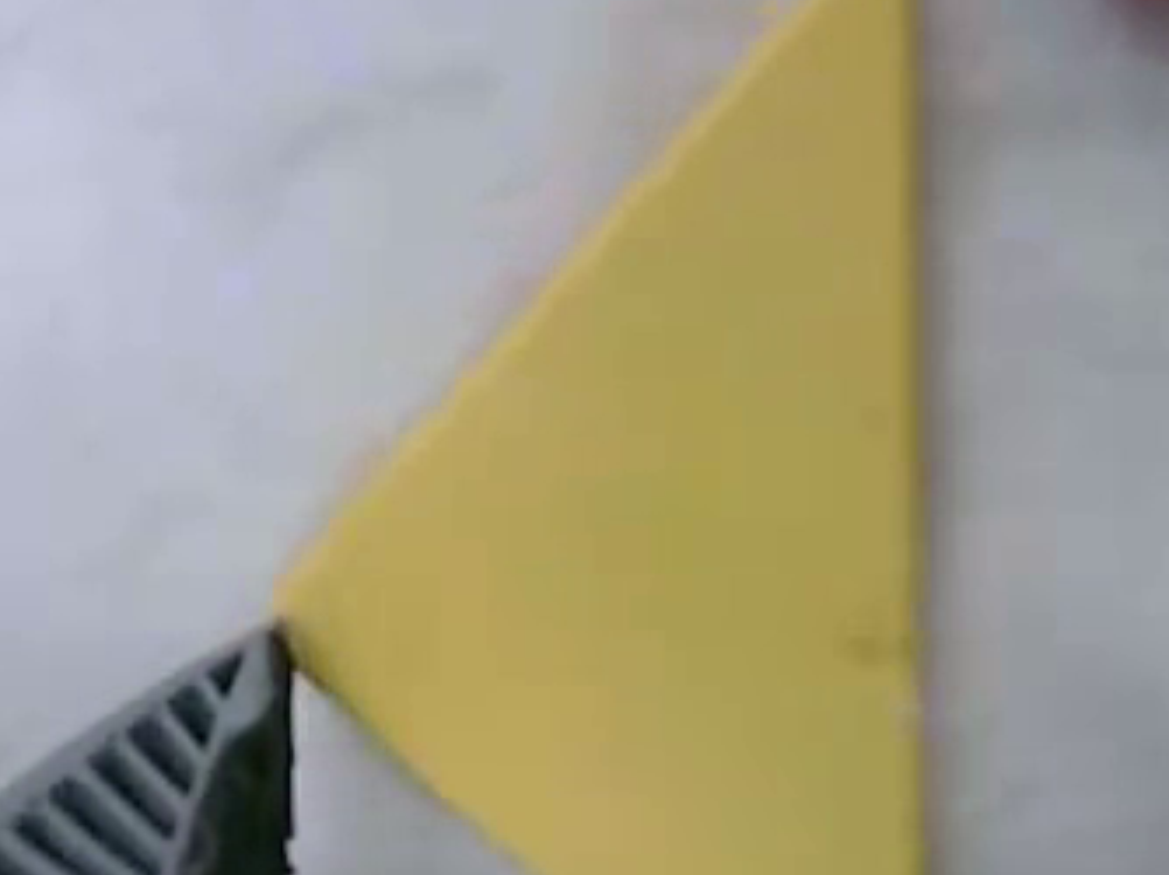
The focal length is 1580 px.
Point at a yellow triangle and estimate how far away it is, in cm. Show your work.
Position in the image: (614, 600)
Edge pixels: (305, 558), (914, 551)
Size in pixels = sqrt((914 - 305)^2 + (558 - 551)^2) = 609 px
True size ≈ 4.5 cm
Distance = focal length * true size / size in pixels = 1580 * 4.5 / 609 = 11.7 cm
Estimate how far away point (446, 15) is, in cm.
11.1
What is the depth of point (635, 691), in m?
0.119
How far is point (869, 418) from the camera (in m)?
0.110
